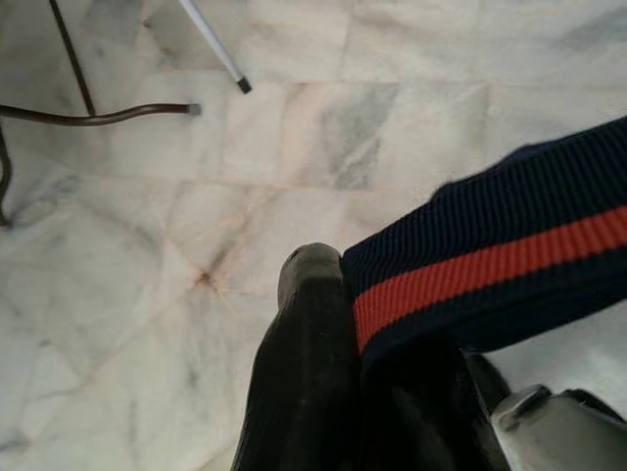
- Is the point at column 71, row 457 less than 57 centimetres out from the lens?
= no
- What depth does the camera see the point at column 91, row 177 at in cm? Roughly is fine.
= 97
- Next, the distance between the point at column 71, row 457 and the point at column 284, row 153. Use cm. Roughly is fine.
= 81
- hey which is further back, the point at column 212, row 457 or the point at column 34, row 315
= point at column 34, row 315
- Checking: how far is the point at column 397, row 31 from my camera right now in cm? Roughly is fine.
= 84
- is the camera less than 48 centimetres away from the point at column 435, row 54
= no
- The point at column 284, row 153 is how far from the camera in cm? Roughly is fine.
= 85
